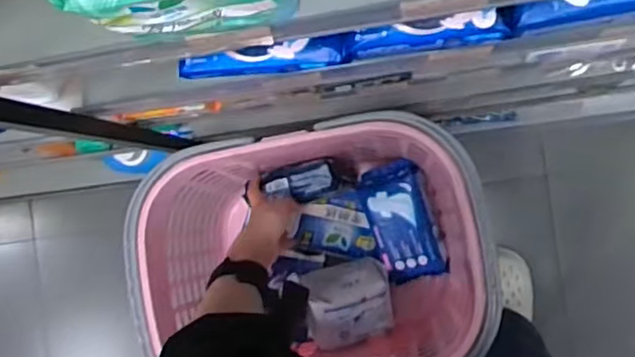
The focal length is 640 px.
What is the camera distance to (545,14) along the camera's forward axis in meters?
0.507

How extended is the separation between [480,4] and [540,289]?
1.102 meters

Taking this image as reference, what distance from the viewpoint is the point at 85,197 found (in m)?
1.543

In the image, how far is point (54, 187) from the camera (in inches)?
58.85

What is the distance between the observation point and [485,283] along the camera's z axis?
690mm

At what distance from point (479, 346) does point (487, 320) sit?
30 mm

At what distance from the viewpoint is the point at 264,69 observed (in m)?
0.569

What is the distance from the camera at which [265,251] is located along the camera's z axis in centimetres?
70.3

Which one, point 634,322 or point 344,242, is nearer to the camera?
point 344,242

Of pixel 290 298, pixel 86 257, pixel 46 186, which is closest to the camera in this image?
pixel 290 298

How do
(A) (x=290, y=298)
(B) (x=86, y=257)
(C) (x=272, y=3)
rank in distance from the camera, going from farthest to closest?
1. (B) (x=86, y=257)
2. (A) (x=290, y=298)
3. (C) (x=272, y=3)

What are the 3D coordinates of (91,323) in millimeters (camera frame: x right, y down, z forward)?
(-646, 415, 1825)

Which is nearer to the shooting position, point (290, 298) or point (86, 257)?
point (290, 298)

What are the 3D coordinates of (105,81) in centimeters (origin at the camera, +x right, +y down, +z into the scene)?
(-20.1, -9.2, 60.5)

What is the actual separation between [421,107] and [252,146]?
0.868 feet

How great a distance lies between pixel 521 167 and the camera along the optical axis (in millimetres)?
1393

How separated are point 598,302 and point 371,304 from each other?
0.976 m

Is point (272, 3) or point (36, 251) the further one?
point (36, 251)

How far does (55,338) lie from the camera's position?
1814mm

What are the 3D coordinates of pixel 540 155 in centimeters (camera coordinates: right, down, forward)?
(47.6, -4.9, 136.4)

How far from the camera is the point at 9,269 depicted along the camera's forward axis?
159.8cm

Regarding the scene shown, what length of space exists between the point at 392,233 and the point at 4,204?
1012 millimetres

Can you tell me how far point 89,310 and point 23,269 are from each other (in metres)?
0.257
